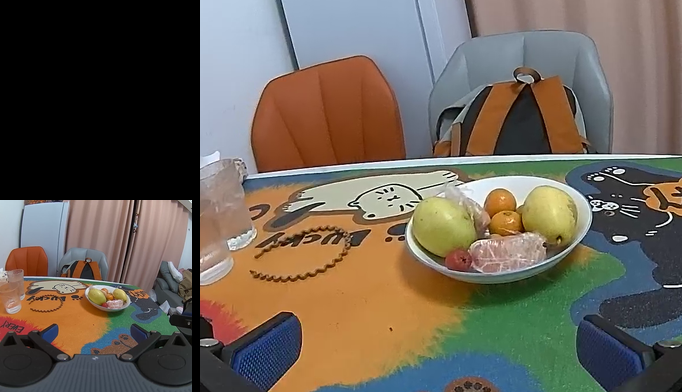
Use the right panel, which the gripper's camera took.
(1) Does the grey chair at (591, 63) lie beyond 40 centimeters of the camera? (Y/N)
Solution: Y.
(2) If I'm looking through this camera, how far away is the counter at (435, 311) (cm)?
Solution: 41.3 centimeters.
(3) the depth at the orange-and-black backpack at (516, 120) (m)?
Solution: 0.950 meters.
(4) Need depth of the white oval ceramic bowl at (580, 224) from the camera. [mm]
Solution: 433 millimeters.
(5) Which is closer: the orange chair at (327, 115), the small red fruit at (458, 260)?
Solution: The small red fruit.
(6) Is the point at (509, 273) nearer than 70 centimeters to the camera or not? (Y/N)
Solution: Y.
